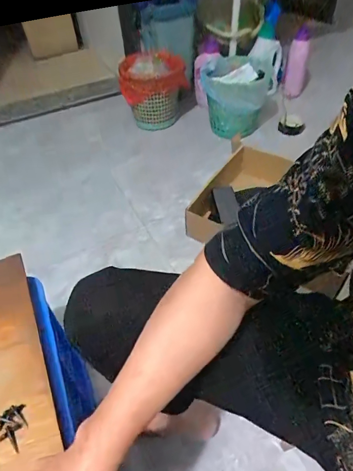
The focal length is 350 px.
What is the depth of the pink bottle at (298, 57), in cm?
130.7
